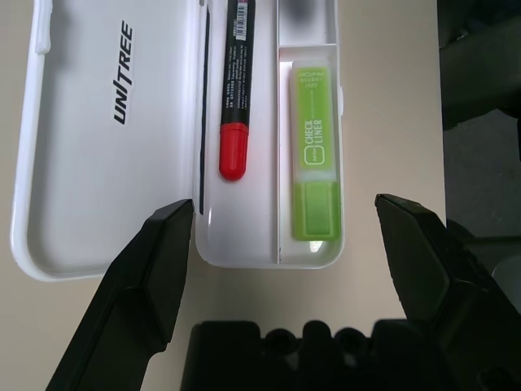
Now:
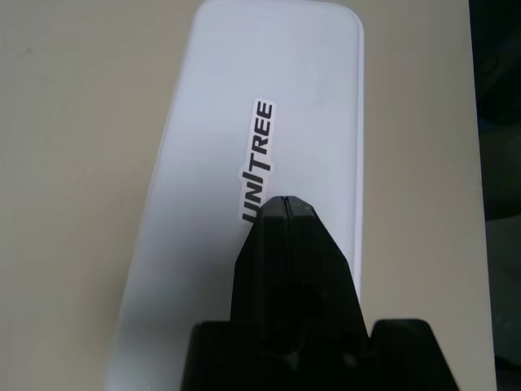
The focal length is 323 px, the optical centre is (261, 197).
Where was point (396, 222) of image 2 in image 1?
[366, 125]
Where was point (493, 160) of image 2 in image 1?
[468, 69]
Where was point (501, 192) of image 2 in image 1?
[475, 97]
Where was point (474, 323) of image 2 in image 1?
[422, 185]
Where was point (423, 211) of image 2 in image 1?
[386, 114]
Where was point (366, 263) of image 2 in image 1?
[347, 155]
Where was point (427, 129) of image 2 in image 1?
[388, 52]
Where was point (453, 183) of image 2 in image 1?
[408, 91]
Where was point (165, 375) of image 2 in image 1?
[224, 237]
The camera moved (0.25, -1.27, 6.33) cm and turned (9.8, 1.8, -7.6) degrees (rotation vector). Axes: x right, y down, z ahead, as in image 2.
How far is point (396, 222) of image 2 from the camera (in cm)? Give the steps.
Same point in image 1: (366, 125)
Lens distortion: small
Corrected for the turn = (366, 125) rotated by (-9.8, -1.8, 7.6) degrees = (358, 195)
Shift in x = 358 - 396 = -38 px
Pixels from centre = 358 - 261 = 97 px
Depth = (focal length * move right - pixels from centre * move ahead) / shift = (323 * 0.25 - 97 * 6.33) / (-38) = (80.75 - 614.01) / (-38) = -533.26 / (-38) = 14.0 cm
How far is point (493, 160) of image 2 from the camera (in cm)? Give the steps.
Same point in image 1: (468, 69)
Lens distortion: small
Corrected for the turn = (468, 69) rotated by (-9.8, -1.8, 7.6) degrees = (456, 157)
Shift in x = 456 - 493 = -37 px
Pixels from centre = 456 - 261 = 195 px
Depth = (focal length * move right - pixels from centre * move ahead) / shift = (323 * 0.25 - 195 * 6.33) / (-37) = (80.75 - 1234.35) / (-37) = -1153.6 / (-37) = 31.2 cm
